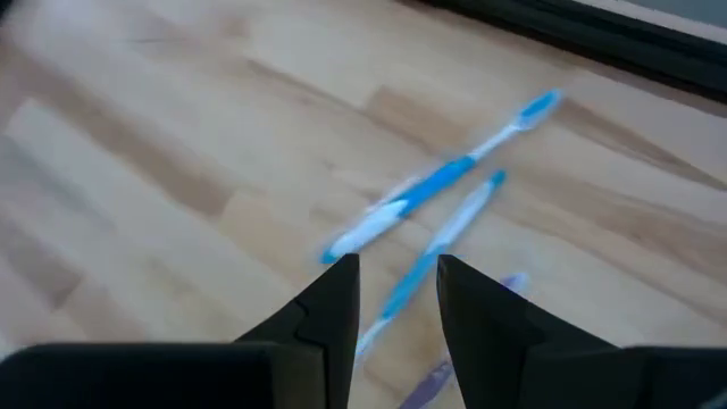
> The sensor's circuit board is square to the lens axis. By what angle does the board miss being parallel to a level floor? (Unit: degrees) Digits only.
20
